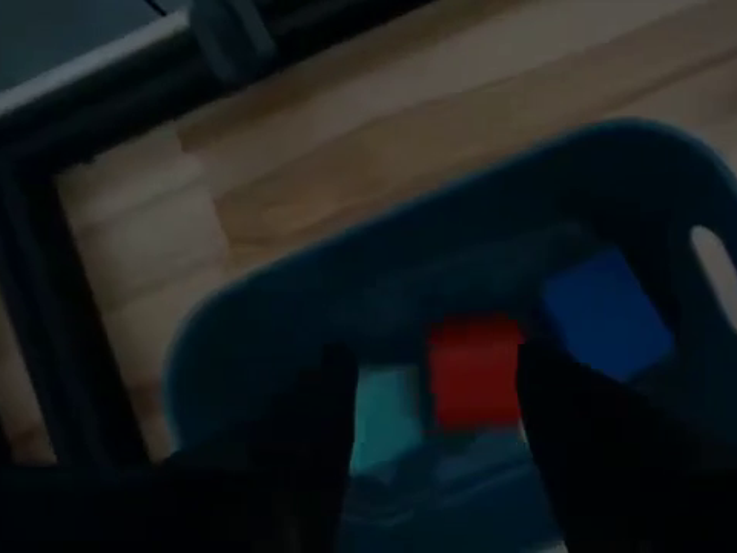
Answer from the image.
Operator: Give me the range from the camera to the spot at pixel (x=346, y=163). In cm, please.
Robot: 19.3 centimetres or so.
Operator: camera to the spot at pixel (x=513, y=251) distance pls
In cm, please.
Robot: Roughly 17.6 centimetres from the viewpoint.
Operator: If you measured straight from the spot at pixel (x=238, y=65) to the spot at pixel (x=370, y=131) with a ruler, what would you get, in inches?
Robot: They're about 2.0 inches apart.
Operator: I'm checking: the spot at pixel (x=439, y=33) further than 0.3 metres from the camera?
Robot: No
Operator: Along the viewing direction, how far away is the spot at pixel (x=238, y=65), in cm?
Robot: Estimated at 17.4 centimetres.
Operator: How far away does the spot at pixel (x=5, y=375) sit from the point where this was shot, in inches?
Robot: Estimated at 8.3 inches.
